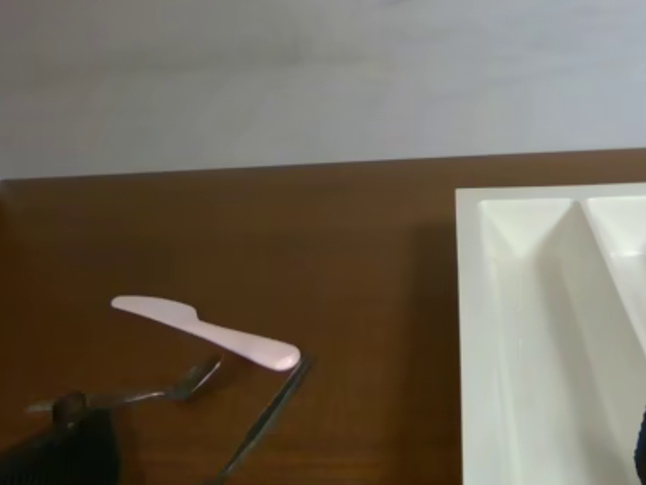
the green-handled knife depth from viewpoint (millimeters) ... Not in the image
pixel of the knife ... (204, 328)
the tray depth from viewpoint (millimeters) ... 305
